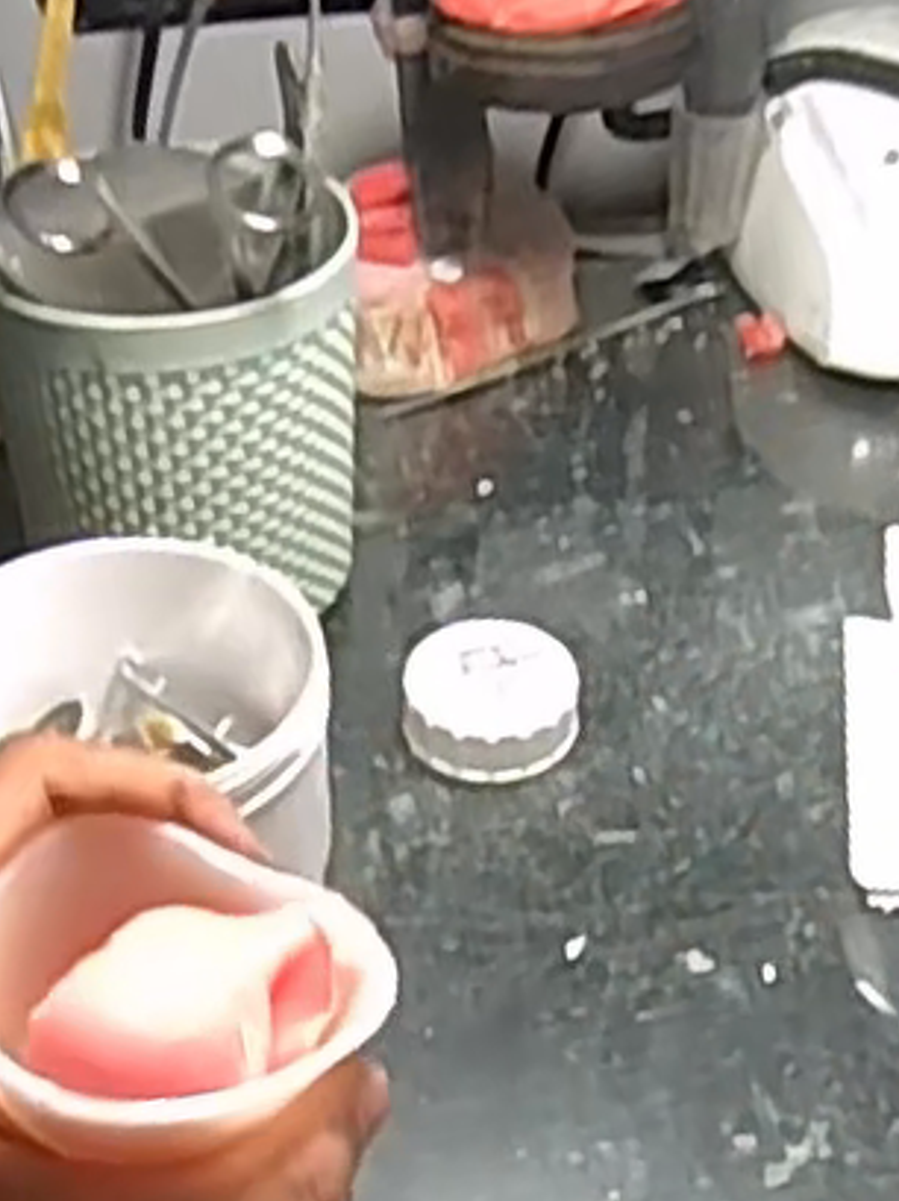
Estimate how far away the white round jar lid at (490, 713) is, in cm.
47.0
